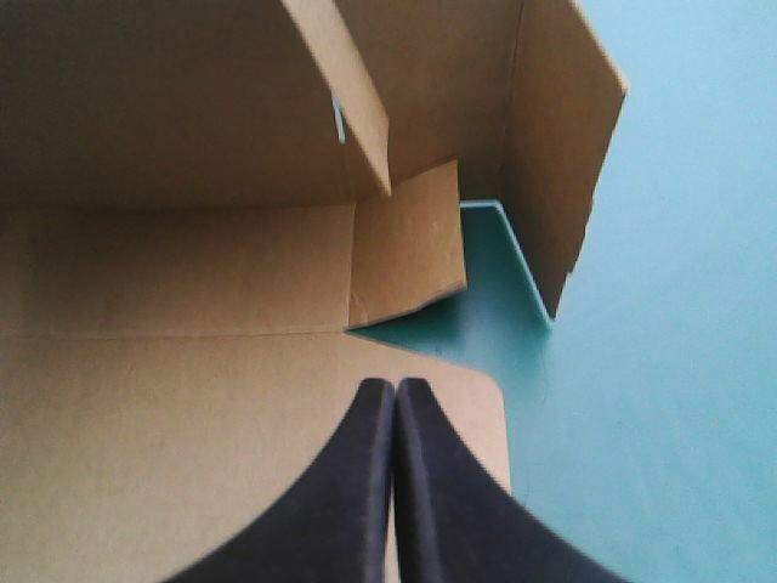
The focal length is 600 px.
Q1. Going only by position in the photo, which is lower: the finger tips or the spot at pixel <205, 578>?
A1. the spot at pixel <205, 578>

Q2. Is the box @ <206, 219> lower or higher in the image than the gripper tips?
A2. higher

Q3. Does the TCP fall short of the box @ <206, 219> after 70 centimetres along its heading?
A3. nope

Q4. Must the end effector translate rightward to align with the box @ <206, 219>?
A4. nope

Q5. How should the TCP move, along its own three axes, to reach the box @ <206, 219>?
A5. 13.2 centimetres to the left, 5.0 centimetres down, 31.3 centimetres forward

